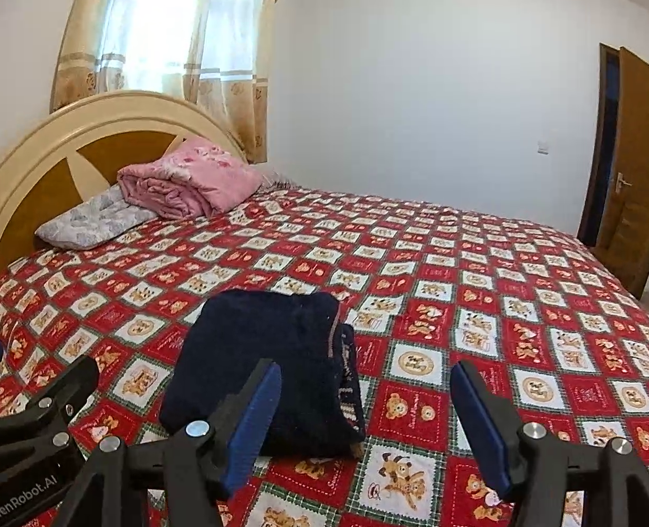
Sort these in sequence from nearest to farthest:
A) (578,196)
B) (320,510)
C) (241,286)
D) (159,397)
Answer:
(320,510) < (159,397) < (241,286) < (578,196)

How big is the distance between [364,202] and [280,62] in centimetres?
160.1

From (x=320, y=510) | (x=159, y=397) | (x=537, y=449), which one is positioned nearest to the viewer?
(x=537, y=449)

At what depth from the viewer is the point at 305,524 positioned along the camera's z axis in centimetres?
22.7

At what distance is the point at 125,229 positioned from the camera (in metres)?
1.00

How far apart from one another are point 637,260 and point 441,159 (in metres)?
1.64

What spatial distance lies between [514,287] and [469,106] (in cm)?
186.9

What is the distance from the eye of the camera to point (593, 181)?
180.1cm

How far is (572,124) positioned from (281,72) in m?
2.28

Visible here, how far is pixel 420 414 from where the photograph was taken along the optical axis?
13.48 inches

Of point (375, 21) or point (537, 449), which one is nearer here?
point (537, 449)

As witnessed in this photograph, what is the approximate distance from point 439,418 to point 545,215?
238.2 centimetres

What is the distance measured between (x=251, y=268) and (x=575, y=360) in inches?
27.27

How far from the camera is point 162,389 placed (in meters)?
0.37

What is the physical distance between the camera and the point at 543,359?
424mm

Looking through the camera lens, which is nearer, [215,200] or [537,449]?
[537,449]

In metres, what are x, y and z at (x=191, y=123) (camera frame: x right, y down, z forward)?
(-0.706, -0.727, 1.478)

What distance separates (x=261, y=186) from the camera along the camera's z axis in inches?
62.99

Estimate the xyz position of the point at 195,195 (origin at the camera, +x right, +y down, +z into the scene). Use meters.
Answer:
(-0.492, -0.259, 1.136)

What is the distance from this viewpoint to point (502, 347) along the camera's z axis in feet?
1.51

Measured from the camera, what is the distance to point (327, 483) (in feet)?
0.87

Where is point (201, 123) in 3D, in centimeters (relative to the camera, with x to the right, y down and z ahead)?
(-67.8, -75.0, 154.1)
